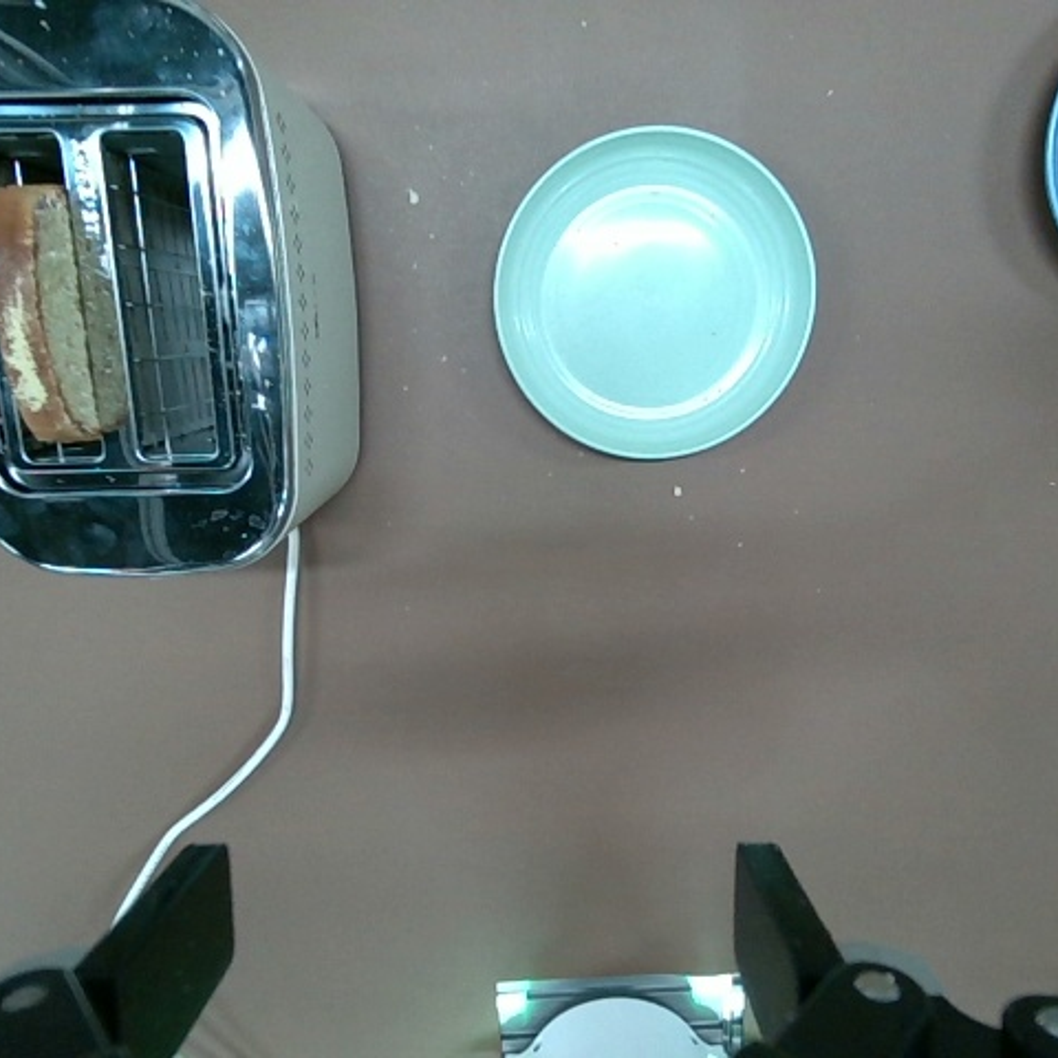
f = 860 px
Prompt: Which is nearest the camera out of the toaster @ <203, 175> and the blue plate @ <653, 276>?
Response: The toaster.

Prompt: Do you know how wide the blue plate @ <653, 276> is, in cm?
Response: About 19.8 cm.

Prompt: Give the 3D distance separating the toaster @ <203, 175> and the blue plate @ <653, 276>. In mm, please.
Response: About 279 mm.

